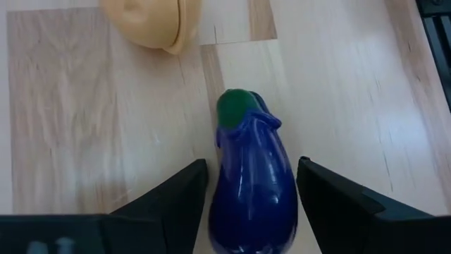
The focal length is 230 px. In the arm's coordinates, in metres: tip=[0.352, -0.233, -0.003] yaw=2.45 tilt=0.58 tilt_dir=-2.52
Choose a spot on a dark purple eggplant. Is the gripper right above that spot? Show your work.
Dark purple eggplant: at (250, 190)
Where the gripper would land: (249, 169)
Offset right in the picture ≈ -0.005 m
Offset up in the picture ≈ -0.008 m
Picture right, in the arm's axes = (cos(yaw), sin(yaw)) = (cos(2.45), sin(2.45)) = (-0.770, 0.638)
Picture up, in the arm's axes = (-sin(yaw), cos(yaw)) = (-0.638, -0.770)
Move = offset right × picture right + offset up × picture up = -0.005 × (-0.770, 0.638) + (-0.008) × (-0.638, -0.770) = (0.009, 0.003) m
Goal = tip + move = (0.352, -0.233) + (0.009, 0.003) = (0.361, -0.230) m
Distance to move = √(0.009² + 0.003²) = 0.009 m
Lined up (within 0.02 m)? 0.009 < 0.02, so yes
